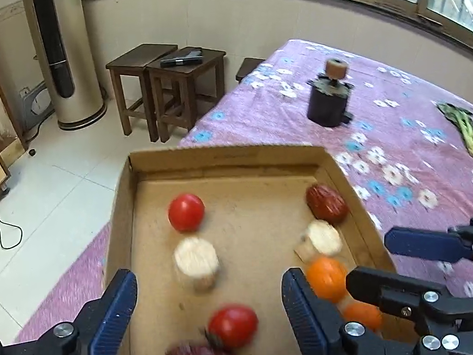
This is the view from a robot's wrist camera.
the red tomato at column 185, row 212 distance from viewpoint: 0.220 m
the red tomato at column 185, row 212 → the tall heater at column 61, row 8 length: 1.701 m
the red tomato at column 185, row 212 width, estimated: 0.029 m
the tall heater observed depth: 1.188 m
